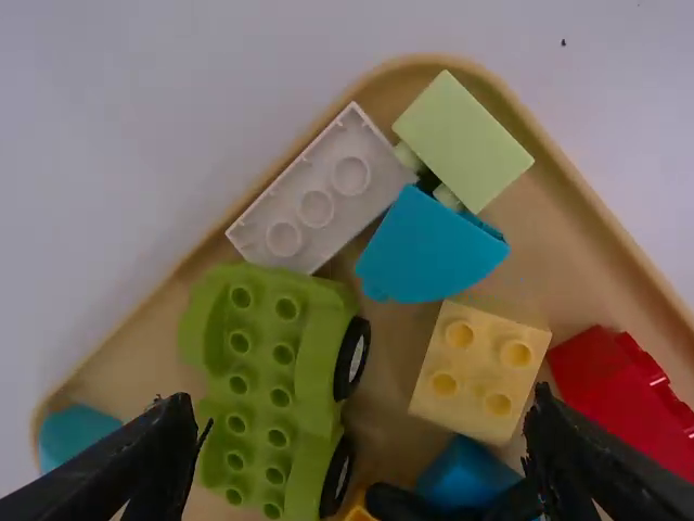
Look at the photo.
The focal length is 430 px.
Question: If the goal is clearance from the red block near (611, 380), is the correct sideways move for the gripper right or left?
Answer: Left.

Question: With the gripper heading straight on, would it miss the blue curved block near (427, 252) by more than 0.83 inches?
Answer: Yes.

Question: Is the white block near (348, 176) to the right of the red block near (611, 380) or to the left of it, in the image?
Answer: Left.

